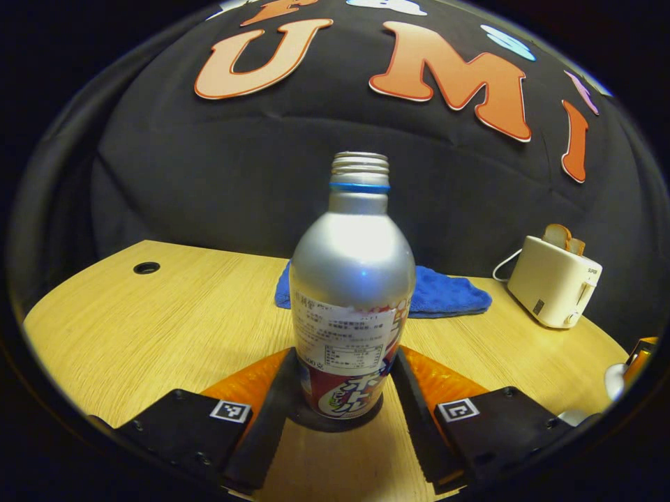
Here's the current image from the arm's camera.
the point at (259, 309) range from camera: 24.0 centimeters.
sensor-to-point at (327, 274) distance: 8.1 centimeters.
the point at (197, 230) z-depth: 40.0 centimeters.
farther item, the point at (366, 360) vs the point at (480, 270): The point at (480, 270).
the point at (328, 128) z distance from camera: 33.4 centimeters.
the point at (176, 176) z-depth: 34.8 centimeters.
